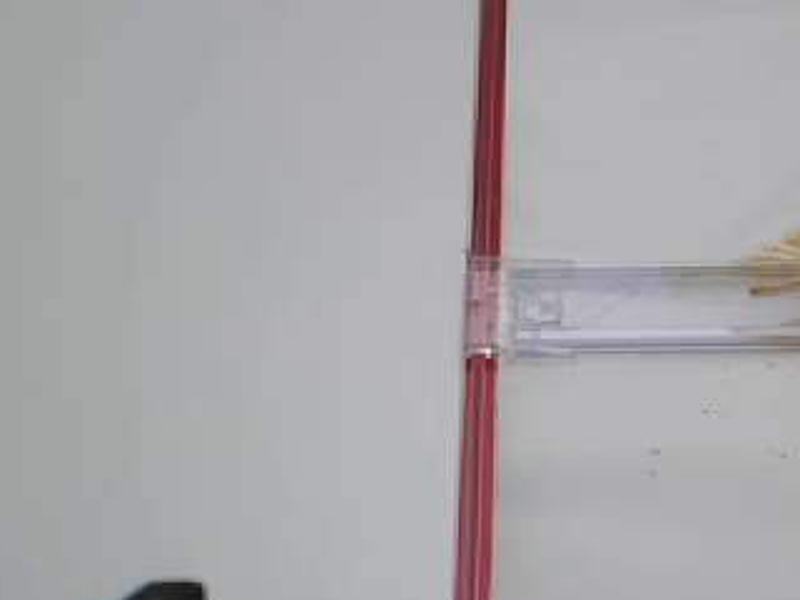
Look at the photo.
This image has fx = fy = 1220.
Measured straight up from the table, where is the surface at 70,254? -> roughly 0.000 m
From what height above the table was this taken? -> roughly 0.328 m
